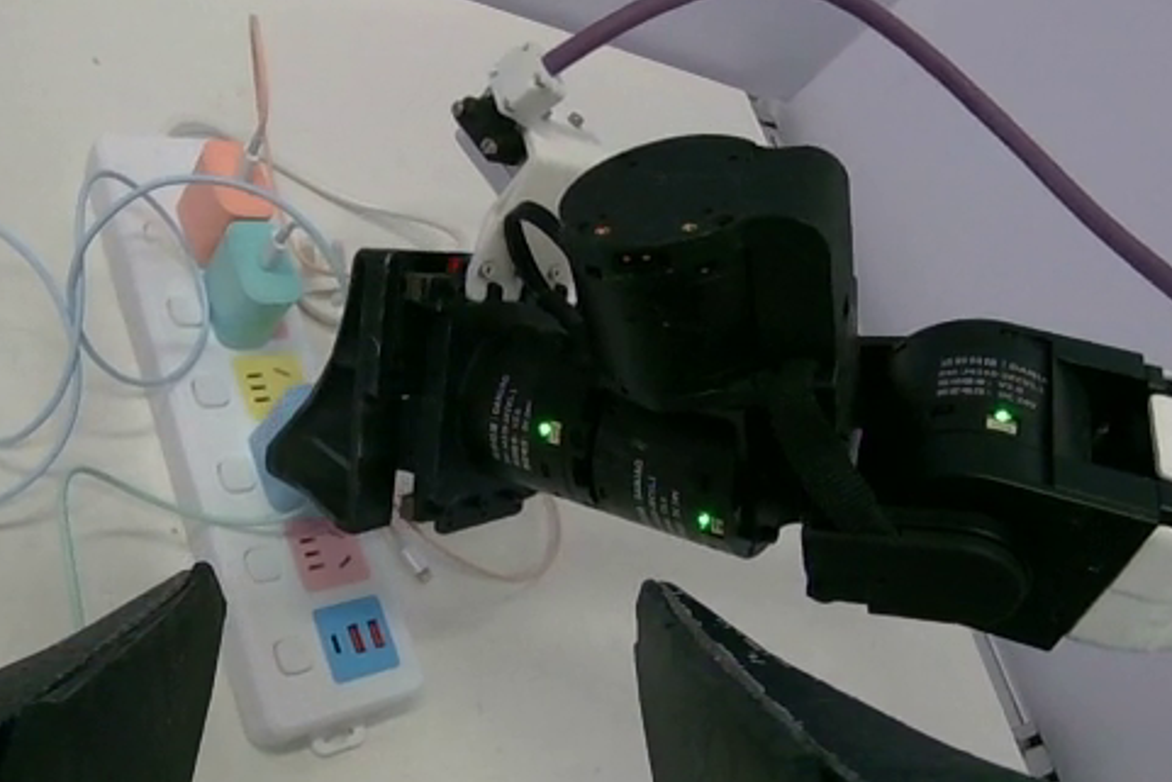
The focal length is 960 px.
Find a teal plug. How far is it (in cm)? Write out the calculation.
Location: (254, 283)
Opposite edges: (246, 220), (260, 345)
Span in pixels = √((260 - 246)² + (345 - 220)²) = 126 px
Real span ≈ 5.8 cm
Distance from the camera = focal length × real span / span in pixels = 960 × 5.8 / 126 = 44.2 cm
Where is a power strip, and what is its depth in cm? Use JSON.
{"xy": [317, 649], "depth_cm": 41.1}
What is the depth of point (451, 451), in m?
0.332
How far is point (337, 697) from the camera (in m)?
0.407
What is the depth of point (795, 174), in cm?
22.8
